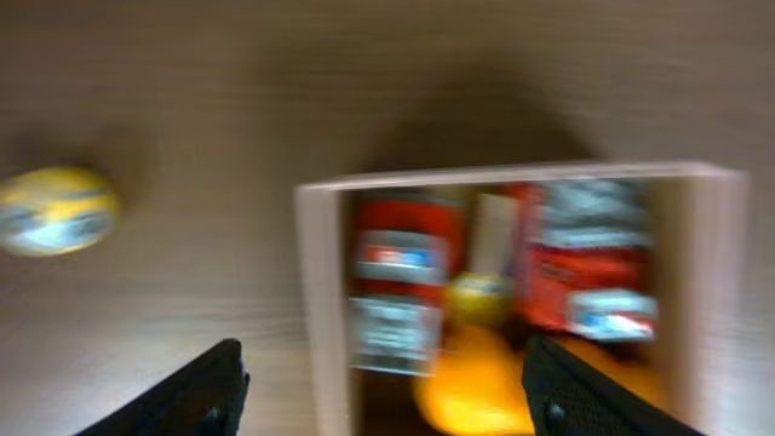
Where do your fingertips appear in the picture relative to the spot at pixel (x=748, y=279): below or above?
The fingertips appear below the spot at pixel (x=748, y=279) in the picture.

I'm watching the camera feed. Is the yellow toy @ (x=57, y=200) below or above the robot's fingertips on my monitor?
The yellow toy @ (x=57, y=200) appears above the robot's fingertips in the picture.

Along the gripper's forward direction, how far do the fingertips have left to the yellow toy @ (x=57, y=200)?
0.158 m ahead.

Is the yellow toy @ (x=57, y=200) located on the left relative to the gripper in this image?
Yes.

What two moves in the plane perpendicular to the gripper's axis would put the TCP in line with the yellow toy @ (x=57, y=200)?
Shift 0.213 m left and 0.027 m down.

